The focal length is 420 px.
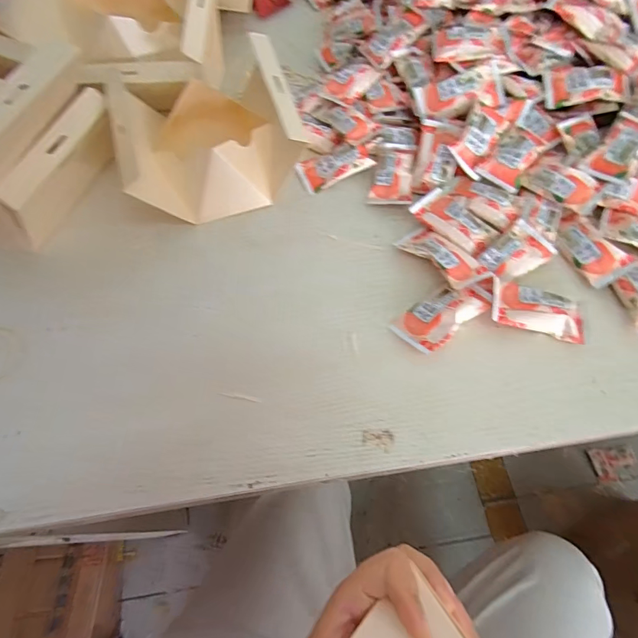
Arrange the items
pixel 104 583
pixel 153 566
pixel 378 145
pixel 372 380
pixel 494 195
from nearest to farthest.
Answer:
pixel 372 380 < pixel 494 195 < pixel 378 145 < pixel 104 583 < pixel 153 566

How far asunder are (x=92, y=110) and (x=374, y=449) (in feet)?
1.162

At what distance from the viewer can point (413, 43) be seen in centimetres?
41.3

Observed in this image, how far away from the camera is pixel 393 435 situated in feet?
0.943

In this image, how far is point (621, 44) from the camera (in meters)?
0.377

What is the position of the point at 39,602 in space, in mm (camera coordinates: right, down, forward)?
(-426, 432, 636)

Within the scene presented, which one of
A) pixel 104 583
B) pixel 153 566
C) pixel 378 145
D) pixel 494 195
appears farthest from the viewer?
pixel 153 566

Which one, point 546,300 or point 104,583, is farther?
point 104,583

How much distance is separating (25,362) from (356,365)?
25.6cm

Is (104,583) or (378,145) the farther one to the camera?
(104,583)

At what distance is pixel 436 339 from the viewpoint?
30.6 centimetres

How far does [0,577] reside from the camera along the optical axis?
58.1 centimetres

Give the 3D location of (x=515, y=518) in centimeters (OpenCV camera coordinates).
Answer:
(42.5, 43.2, 90.1)

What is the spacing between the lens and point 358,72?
417mm

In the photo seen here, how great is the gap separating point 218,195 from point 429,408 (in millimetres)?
250

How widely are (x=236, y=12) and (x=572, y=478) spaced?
1066 millimetres

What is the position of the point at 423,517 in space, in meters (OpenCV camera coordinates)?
(0.222, 0.420, 0.882)

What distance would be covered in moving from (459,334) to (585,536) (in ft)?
2.269

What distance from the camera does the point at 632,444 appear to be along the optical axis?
94.8cm

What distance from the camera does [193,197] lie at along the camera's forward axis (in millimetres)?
383

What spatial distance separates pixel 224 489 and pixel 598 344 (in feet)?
0.938

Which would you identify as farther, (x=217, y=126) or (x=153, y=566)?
(x=153, y=566)

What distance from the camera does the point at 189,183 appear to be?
384 mm
